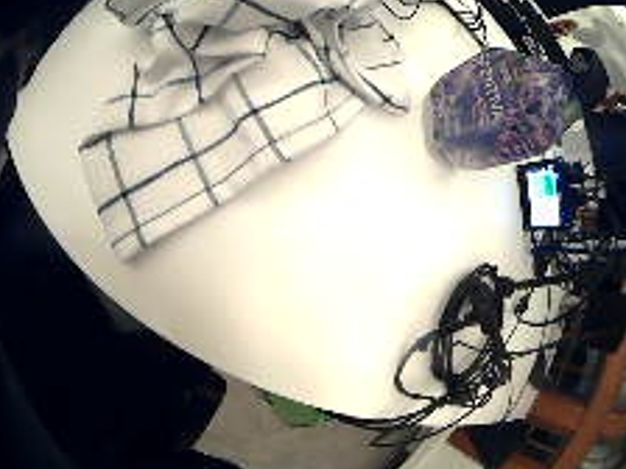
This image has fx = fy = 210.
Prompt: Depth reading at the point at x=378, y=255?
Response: Roughly 17.5 cm.

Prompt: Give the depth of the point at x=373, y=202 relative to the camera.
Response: Roughly 17.5 cm.

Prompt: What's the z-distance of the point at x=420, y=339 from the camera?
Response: Roughly 17.1 cm.

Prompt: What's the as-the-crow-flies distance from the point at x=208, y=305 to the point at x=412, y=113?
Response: Roughly 26.6 cm.

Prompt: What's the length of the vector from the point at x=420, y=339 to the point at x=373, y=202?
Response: Roughly 13.6 cm.

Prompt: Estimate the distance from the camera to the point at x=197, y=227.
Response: Roughly 13.0 cm.

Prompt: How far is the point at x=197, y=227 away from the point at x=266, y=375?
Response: Roughly 12.0 cm.

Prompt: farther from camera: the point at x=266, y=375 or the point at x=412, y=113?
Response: The point at x=412, y=113.

